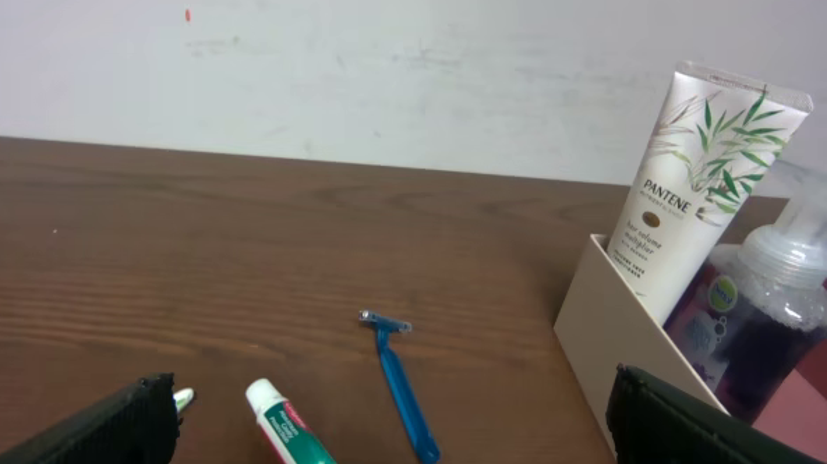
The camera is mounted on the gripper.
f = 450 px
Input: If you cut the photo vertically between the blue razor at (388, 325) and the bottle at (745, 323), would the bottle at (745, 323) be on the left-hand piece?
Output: No.
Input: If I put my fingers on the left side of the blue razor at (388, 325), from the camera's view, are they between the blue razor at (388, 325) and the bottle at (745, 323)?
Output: No.
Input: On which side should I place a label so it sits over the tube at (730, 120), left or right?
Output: Right.
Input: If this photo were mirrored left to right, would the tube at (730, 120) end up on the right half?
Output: No.
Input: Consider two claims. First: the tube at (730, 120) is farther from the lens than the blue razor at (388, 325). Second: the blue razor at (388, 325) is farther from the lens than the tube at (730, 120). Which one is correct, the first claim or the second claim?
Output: The second claim.
